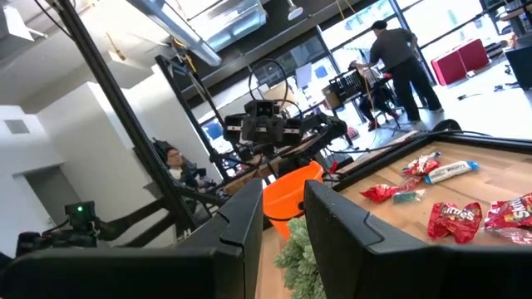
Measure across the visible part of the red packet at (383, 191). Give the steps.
Actual size ≈ 6.3 cm
Edges: (368, 198), (395, 186)
Size in pixels = √((395 - 368)² + (198 - 186)²) = 30 px
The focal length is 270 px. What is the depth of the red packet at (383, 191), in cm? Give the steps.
Depth = focal length × actual size / size in pixels = 270 × 6.3 / 30 = 56.7 cm
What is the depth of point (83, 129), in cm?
439.6
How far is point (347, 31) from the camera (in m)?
4.669
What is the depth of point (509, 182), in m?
0.429
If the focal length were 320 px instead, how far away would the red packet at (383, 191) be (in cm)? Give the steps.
Depth = focal length × actual size / size in pixels = 320 × 6.3 / 30 = 67.2 cm
